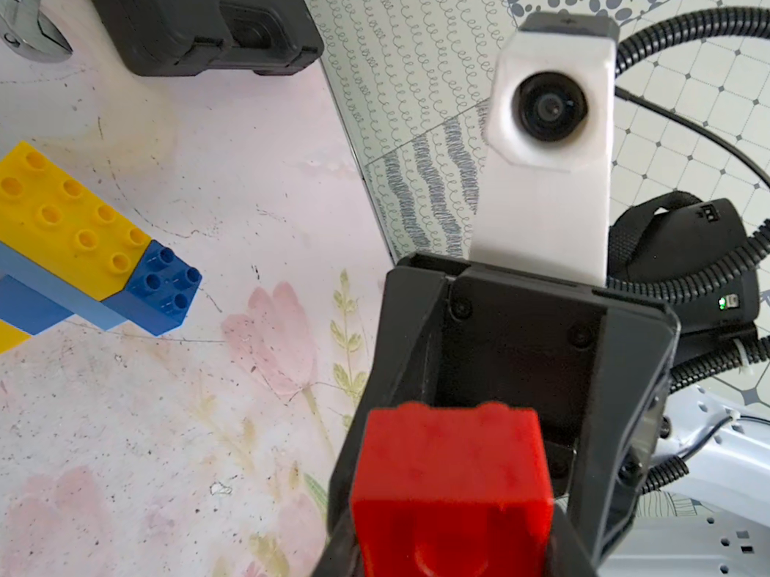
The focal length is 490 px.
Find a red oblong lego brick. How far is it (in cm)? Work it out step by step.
Pixel: (449, 498)
Opposite edges: (362, 555), (543, 555)
Apparent size = 543 - 362 = 181 px
Physical size: about 2.8 cm
Depth = focal length * physical size / apparent size = 490 * 2.8 / 181 = 7.6 cm
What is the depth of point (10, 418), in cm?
27.0
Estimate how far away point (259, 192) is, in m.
0.501
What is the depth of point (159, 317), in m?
0.243
